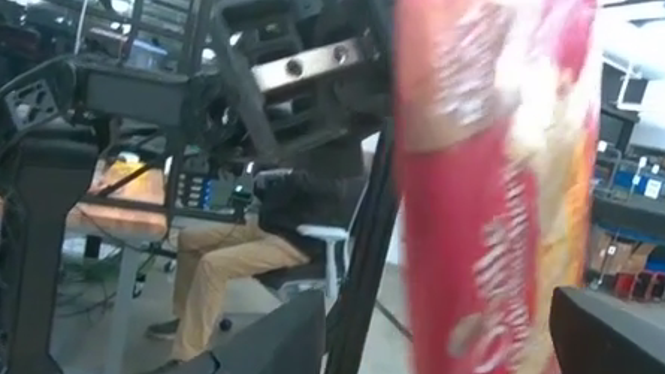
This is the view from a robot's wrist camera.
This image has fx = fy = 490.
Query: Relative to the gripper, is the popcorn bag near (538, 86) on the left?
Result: nope
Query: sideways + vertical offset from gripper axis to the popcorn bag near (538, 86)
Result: right: 0.026 m, up: 0.046 m
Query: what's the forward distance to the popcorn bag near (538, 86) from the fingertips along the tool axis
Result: 0.034 m
